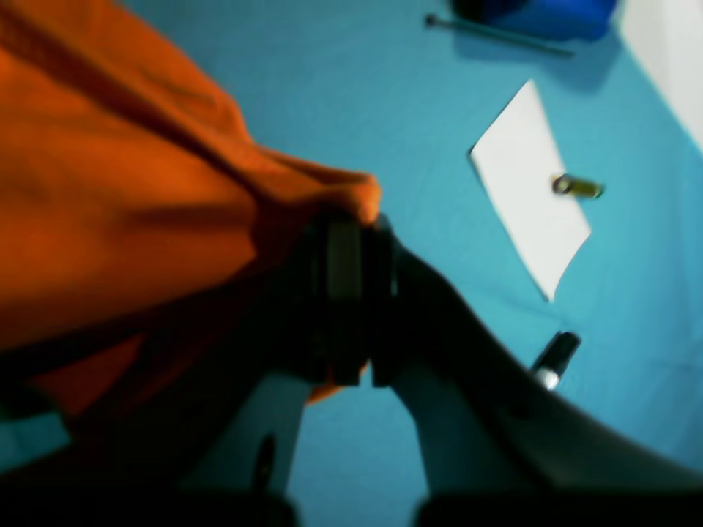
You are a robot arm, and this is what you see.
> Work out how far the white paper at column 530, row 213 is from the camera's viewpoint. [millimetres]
276 mm
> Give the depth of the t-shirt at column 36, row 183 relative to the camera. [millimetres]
112 mm
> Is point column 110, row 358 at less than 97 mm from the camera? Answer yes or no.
No
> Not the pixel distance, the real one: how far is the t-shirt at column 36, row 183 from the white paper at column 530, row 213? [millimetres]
268 mm
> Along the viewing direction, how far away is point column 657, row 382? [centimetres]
45 cm
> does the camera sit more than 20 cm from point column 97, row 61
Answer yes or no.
No
